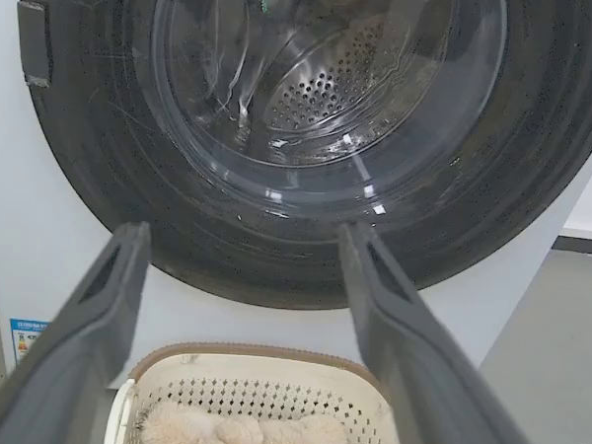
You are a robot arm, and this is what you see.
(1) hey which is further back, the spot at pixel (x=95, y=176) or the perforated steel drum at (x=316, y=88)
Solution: the perforated steel drum at (x=316, y=88)
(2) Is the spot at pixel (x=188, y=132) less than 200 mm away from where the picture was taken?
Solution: no
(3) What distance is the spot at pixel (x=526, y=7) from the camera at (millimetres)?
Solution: around 410 mm
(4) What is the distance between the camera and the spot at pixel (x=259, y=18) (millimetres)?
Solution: around 433 mm
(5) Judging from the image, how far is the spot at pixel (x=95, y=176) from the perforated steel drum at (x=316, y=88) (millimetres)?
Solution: around 232 mm
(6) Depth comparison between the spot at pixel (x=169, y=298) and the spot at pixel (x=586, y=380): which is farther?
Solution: the spot at pixel (x=586, y=380)
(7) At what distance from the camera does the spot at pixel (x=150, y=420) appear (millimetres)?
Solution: around 471 mm
